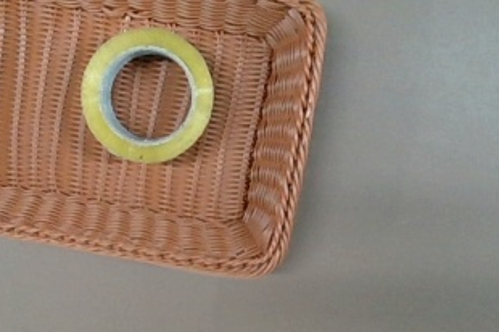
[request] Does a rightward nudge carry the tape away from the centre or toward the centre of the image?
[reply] toward the centre
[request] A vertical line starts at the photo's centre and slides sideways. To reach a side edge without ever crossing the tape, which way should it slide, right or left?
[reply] right
